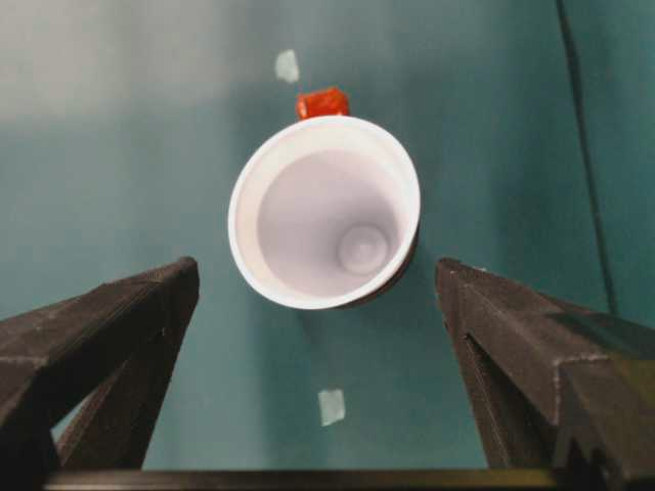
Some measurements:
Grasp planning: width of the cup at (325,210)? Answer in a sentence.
The width across the cup at (325,210) works out to 7.5 centimetres.

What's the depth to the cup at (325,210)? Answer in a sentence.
The camera is separated from the cup at (325,210) by 30.3 centimetres.

